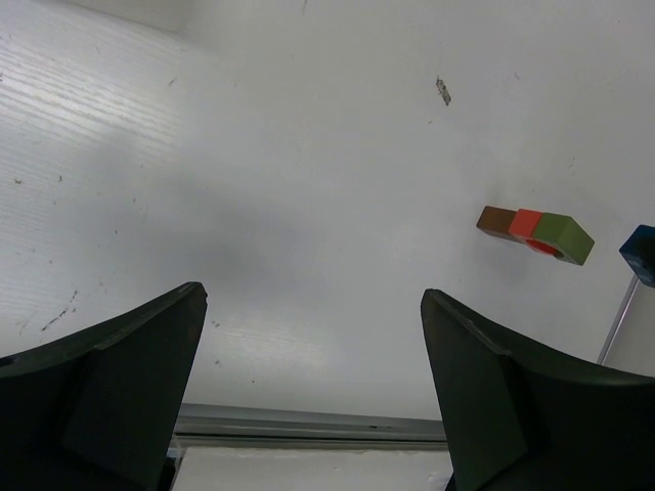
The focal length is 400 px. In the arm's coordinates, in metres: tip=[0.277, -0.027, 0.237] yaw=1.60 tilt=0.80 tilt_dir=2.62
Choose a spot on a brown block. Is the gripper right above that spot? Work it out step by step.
Brown block: at (494, 222)
Spot straight below the gripper: (196, 215)
Gap right in the image: about 0.336 m
Gap up in the image: about -0.023 m
Image right, in the arm's axes = (cos(yaw), sin(yaw)) = (cos(1.60), sin(1.60)) = (-0.029, 1.000)
Image up, in the arm's axes = (-sin(yaw), cos(yaw)) = (-1.000, -0.029)
Move = gap right * image right + gap up * image up = 0.336 * (-0.029, 1.000) + (-0.023) * (-1.000, -0.029) = (0.013, 0.337) m
Goal = tip + move = (0.277, -0.027) + (0.013, 0.337) = (0.290, 0.310) m
Length of the move = sqrt(0.013^2 + 0.337^2) = 0.337 m
Lined up (within 0.02 m)? 0.337 >= 0.02, so no
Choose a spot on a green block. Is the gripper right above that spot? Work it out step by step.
Green block: at (558, 230)
Spot straight below the gripper: (196, 215)
Gap right in the image: about 0.327 m
Gap up in the image: about -0.019 m
Image right, in the arm's axes = (cos(yaw), sin(yaw)) = (cos(1.60), sin(1.60)) = (-0.029, 1.000)
Image up, in the arm's axes = (-sin(yaw), cos(yaw)) = (-1.000, -0.029)
Move = gap right * image right + gap up * image up = 0.327 * (-0.029, 1.000) + (-0.019) * (-1.000, -0.029) = (0.010, 0.328) m
Goal = tip + move = (0.277, -0.027) + (0.010, 0.328) = (0.287, 0.301) m
Length of the move = sqrt(0.010^2 + 0.328^2) = 0.328 m
Lined up (within 0.02 m)? 0.328 >= 0.02, so no
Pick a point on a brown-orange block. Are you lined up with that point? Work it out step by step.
Brown-orange block: at (526, 220)
Spot straight below the gripper: (196, 215)
Gap right in the image: about 0.329 m
Gap up in the image: about -0.014 m
Image right, in the arm's axes = (cos(yaw), sin(yaw)) = (cos(1.60), sin(1.60)) = (-0.029, 1.000)
Image up, in the arm's axes = (-sin(yaw), cos(yaw)) = (-1.000, -0.029)
Move = gap right * image right + gap up * image up = 0.329 * (-0.029, 1.000) + (-0.014) * (-1.000, -0.029) = (0.004, 0.329) m
Goal = tip + move = (0.277, -0.027) + (0.004, 0.329) = (0.281, 0.302) m
Length of the move = sqrt(0.004^2 + 0.329^2) = 0.329 m
Lined up (within 0.02 m)? 0.329 >= 0.02, so no
